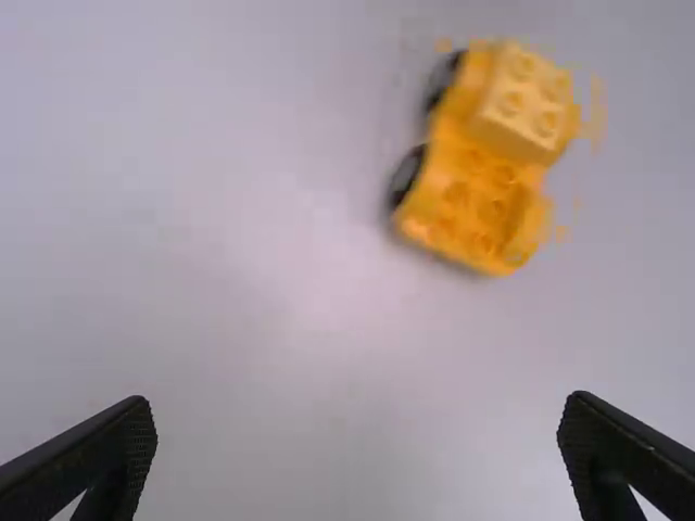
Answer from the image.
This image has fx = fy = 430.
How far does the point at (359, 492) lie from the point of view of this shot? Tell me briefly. The distance between the lens and the point at (359, 492) is 15.9 cm.
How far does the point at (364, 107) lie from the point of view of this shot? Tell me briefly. The distance between the lens and the point at (364, 107) is 18.1 cm.
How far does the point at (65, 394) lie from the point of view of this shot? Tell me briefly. The distance between the lens and the point at (65, 394) is 13.9 cm.
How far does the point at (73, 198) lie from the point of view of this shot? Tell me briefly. The distance between the lens and the point at (73, 198) is 14.8 cm.
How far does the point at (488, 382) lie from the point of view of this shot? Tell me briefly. The distance between the lens and the point at (488, 382) is 17.8 cm.
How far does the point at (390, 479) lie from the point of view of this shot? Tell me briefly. The distance between the lens and the point at (390, 479) is 16.2 cm.
